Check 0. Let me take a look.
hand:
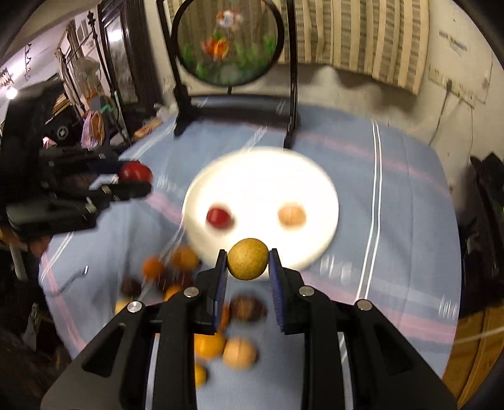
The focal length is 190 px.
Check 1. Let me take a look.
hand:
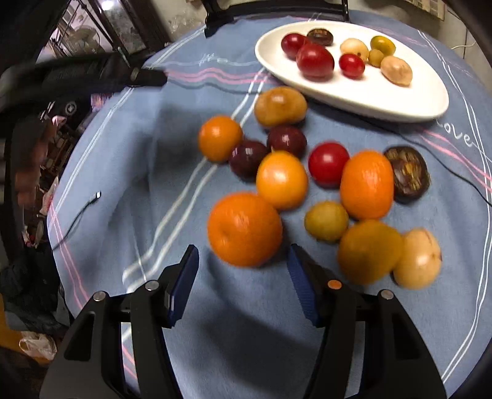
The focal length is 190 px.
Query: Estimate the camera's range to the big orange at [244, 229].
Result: 9.6 centimeters
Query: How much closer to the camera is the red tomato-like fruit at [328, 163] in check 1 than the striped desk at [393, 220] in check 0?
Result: 15.8 centimeters
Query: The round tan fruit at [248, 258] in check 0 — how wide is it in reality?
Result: 2.3 centimeters
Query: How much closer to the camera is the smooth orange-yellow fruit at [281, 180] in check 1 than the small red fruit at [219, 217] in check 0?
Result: 17.2 centimeters
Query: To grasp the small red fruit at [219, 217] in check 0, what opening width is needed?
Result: 4.3 centimeters
